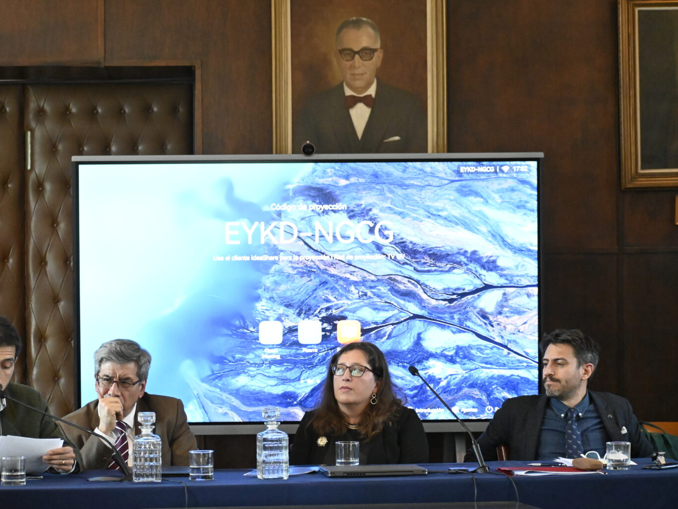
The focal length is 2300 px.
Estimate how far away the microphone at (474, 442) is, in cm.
790.0
